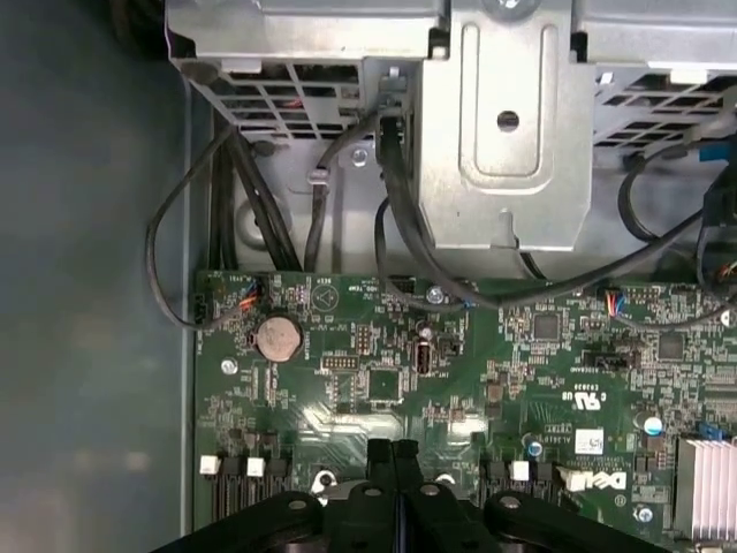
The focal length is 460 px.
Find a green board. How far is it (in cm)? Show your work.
Position in the image: (551, 373)
Opposite edges: (196, 351), (694, 430)
Apparent span = sqrt((694 - 196)**2 + (430 - 351)**2) = 504 px
Physical span ~ 23.4 cm
Depth = focal length * physical span / apparent span = 460 * 23.4 / 504 = 21.4 cm
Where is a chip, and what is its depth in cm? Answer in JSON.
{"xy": [546, 327], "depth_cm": 21.0}
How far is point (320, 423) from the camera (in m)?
0.212
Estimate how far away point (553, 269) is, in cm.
22.1
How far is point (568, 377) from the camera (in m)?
0.210
